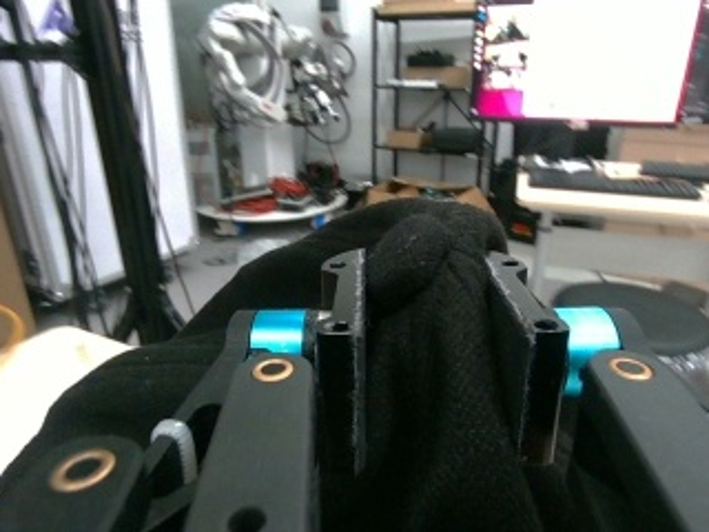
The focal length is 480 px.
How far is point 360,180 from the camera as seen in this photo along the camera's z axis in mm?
3443

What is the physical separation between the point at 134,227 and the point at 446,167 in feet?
7.76

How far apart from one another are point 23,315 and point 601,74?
2.11 metres

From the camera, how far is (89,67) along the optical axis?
1.19 m

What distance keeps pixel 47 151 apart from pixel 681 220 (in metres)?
1.50

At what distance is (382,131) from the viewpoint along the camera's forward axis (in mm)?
3341

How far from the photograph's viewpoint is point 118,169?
50.47 inches

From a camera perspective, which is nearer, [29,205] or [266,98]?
[29,205]

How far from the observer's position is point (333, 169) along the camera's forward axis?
10.856 ft

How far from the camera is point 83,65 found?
3.916ft

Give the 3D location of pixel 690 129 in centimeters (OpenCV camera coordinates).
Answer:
(144.4, -58.6, 200.9)

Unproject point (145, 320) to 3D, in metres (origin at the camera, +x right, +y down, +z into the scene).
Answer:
(-0.619, 0.161, 1.445)

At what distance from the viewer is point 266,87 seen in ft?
9.19

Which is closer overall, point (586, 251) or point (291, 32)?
point (586, 251)

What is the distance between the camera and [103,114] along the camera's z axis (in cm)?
123.0

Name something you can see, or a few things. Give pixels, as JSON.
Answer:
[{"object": "hat", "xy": [433, 366]}]

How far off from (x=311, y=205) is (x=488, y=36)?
65.83 inches

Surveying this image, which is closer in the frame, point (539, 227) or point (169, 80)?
point (539, 227)
